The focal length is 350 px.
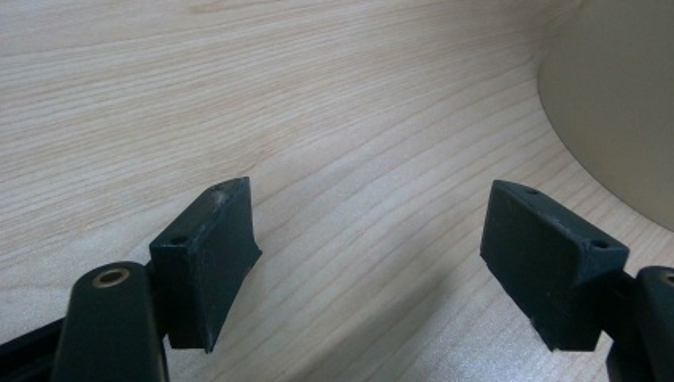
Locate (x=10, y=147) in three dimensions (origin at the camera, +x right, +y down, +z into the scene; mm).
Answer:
(-109, -15, 115)

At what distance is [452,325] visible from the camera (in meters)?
0.106

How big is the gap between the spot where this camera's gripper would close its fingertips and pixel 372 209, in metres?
0.010

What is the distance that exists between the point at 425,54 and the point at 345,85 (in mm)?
49

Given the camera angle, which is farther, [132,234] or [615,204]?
[615,204]

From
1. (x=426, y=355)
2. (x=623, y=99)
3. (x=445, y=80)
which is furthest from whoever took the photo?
(x=445, y=80)

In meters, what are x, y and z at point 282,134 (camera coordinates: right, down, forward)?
(-0.021, -0.022, 0.134)

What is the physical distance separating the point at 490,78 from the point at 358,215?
105mm

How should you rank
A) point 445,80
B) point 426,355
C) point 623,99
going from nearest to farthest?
point 426,355 < point 623,99 < point 445,80

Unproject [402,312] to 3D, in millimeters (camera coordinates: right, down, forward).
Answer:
(20, 37, 106)

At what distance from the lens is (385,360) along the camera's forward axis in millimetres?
98

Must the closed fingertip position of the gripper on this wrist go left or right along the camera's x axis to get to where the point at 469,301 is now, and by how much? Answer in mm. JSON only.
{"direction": "right", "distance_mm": 33}

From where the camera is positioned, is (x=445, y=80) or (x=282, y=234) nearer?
(x=282, y=234)

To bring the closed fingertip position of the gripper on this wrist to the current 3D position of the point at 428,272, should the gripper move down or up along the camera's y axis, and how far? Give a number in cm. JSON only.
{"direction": "down", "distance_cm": 1.9}

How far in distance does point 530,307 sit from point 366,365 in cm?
4.6

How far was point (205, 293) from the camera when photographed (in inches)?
2.64

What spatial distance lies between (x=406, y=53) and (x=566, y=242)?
130mm

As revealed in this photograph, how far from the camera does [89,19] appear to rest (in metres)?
0.150

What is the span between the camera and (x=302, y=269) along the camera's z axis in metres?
0.108

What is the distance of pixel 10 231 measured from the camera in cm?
10.1

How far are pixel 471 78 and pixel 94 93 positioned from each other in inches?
6.42

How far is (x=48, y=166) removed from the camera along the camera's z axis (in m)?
0.113

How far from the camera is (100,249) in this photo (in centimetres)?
10.3

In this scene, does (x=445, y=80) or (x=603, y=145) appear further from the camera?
(x=445, y=80)

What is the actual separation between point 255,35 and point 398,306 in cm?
13.4

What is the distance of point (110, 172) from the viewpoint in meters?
0.115

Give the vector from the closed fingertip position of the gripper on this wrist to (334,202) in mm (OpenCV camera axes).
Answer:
(-10, -3, 8)
